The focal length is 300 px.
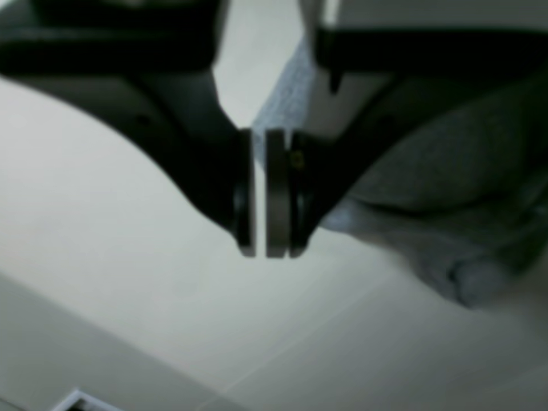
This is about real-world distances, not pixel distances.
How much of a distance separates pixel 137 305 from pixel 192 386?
0.435 feet

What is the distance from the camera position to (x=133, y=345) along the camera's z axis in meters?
0.31

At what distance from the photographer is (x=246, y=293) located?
302 mm

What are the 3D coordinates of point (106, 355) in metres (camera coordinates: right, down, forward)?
(-0.171, 0.153, 0.312)

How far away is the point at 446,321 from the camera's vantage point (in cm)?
35.8

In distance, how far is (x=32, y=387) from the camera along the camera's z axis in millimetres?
318

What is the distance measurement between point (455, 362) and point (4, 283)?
1.626ft

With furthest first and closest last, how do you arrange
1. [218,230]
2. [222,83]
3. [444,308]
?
[444,308]
[218,230]
[222,83]

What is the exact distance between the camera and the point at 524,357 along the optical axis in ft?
1.35

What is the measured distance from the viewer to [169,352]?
1.059 feet

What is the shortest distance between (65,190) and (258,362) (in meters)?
0.27

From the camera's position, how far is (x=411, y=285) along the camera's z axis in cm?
32.6

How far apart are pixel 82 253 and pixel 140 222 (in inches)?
2.26

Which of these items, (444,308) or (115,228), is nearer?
(115,228)

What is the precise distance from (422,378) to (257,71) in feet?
1.37

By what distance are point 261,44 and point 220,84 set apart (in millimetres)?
37

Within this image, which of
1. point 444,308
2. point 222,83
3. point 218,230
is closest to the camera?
point 222,83

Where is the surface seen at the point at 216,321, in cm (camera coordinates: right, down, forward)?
(-6.0, 11.9, 31.3)

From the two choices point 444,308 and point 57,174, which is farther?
point 444,308

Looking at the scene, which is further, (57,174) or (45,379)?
(45,379)

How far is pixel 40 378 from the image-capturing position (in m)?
0.31

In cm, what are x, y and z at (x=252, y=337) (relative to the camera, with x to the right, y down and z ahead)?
(-2.4, 14.3, 33.0)

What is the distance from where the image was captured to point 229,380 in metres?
0.36
